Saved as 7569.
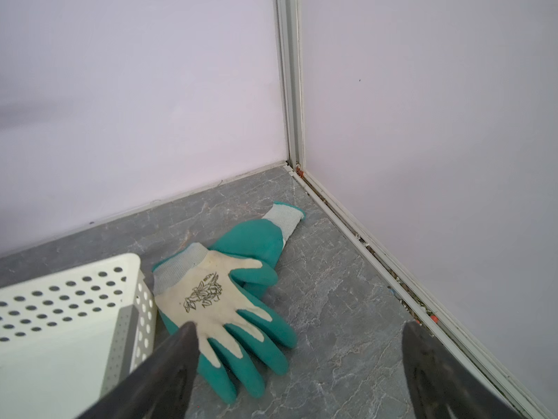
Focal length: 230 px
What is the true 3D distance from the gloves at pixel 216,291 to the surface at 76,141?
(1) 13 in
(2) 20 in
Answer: 1
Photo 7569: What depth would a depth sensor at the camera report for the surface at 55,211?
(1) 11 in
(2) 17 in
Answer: 2
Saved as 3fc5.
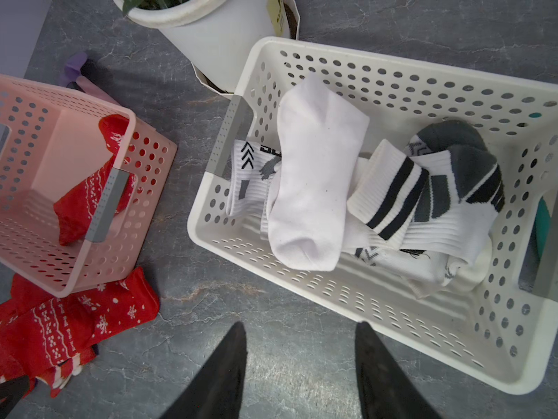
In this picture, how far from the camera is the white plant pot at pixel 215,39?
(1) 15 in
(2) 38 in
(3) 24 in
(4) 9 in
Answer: 4
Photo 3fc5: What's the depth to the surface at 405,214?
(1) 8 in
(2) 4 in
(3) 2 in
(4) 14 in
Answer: 1
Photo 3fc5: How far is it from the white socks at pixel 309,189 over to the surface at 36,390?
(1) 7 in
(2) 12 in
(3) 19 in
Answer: 3
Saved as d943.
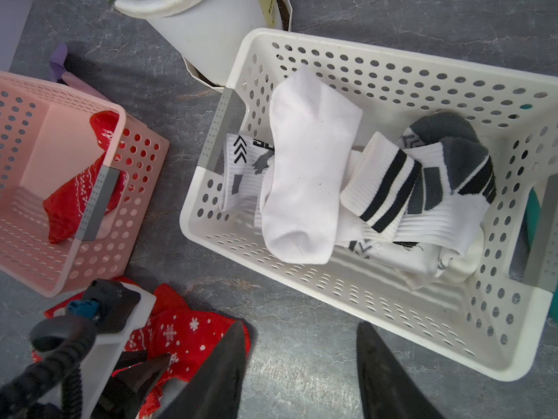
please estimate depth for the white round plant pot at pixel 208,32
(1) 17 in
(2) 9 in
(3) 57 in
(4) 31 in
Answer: 2
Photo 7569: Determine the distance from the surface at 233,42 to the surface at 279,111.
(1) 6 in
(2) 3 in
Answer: 1
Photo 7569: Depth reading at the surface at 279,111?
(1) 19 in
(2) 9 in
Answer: 1
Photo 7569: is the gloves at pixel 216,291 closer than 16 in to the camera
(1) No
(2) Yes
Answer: 2
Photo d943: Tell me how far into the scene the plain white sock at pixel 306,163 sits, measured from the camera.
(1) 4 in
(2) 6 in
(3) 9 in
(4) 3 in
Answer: 3
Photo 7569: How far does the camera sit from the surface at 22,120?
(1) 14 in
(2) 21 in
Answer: 1
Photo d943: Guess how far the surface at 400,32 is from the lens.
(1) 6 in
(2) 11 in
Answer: 2
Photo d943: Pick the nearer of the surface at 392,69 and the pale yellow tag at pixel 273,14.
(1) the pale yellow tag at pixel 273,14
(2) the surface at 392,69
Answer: 2
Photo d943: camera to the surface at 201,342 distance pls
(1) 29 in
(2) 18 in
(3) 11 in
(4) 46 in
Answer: 3
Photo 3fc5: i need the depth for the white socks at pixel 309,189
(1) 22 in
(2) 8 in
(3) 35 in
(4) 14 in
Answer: 2
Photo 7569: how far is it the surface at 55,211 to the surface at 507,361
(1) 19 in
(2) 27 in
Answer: 2
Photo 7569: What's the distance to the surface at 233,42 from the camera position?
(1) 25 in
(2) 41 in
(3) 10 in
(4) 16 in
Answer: 4
